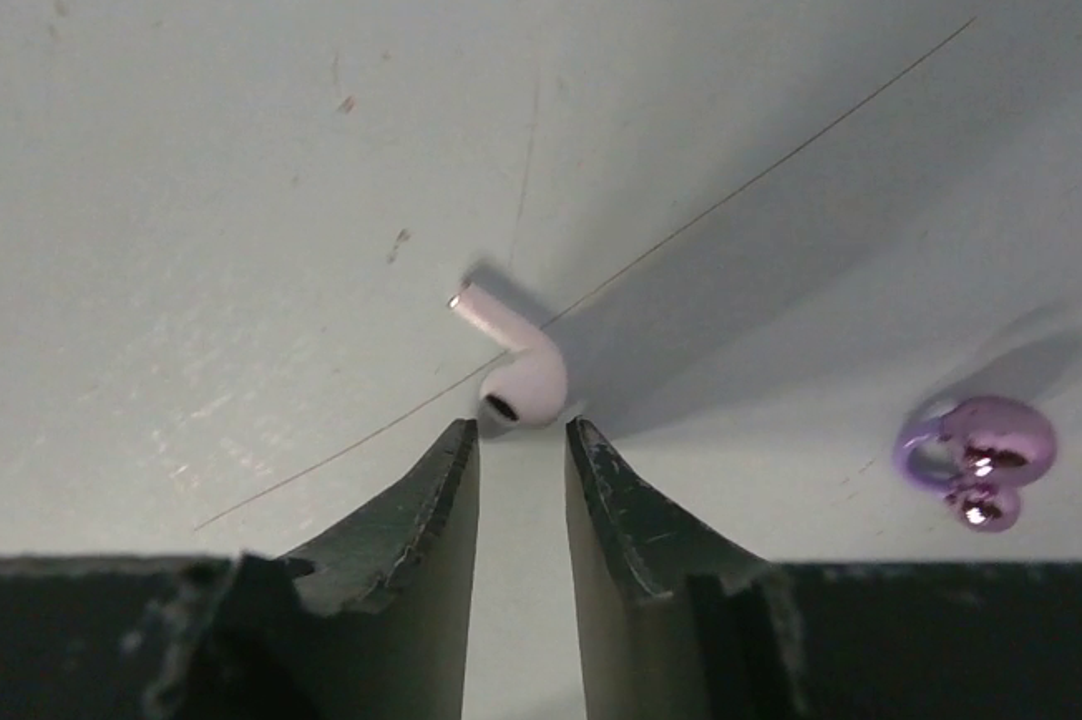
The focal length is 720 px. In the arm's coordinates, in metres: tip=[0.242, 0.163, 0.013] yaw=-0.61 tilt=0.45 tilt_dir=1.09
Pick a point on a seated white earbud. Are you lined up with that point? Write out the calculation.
Seated white earbud: pixel (525, 389)
Spot straight below the gripper: (521, 428)
Offset right in the image: about 0.001 m
Offset up in the image: about 0.009 m
Image right, in the arm's axes = (cos(yaw), sin(yaw)) = (cos(-0.61), sin(-0.61)) = (0.820, -0.573)
Image up, in the arm's axes = (-sin(yaw), cos(yaw)) = (0.573, 0.820)
Move = offset right * image right + offset up * image up = 0.001 * (0.820, -0.573) + 0.009 * (0.573, 0.820) = (0.006, 0.007) m
Goal = tip + move = (0.242, 0.163) + (0.006, 0.007) = (0.248, 0.170) m
Distance to move = sqrt(0.006^2 + 0.007^2) = 0.009 m
Lined up (within 0.02 m)? 0.009 < 0.02, so yes
